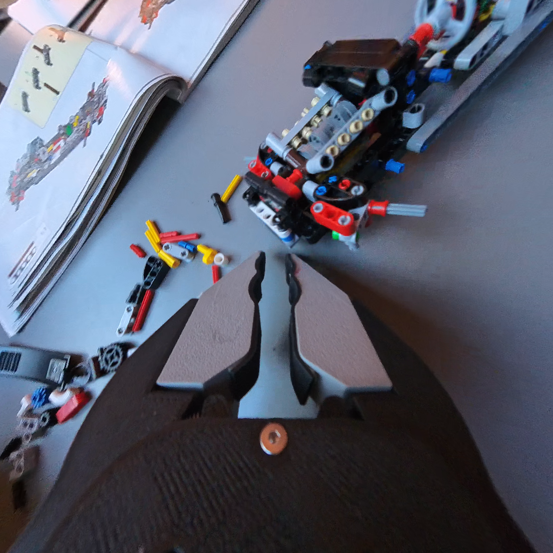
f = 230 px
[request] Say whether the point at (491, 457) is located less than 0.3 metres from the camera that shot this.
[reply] yes
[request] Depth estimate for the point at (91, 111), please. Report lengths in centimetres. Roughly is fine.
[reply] 22 centimetres
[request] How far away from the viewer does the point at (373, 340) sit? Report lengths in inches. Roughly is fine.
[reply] 3 inches
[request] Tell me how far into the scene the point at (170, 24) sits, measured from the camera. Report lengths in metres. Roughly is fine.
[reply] 0.23 metres
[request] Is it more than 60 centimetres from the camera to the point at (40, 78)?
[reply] no
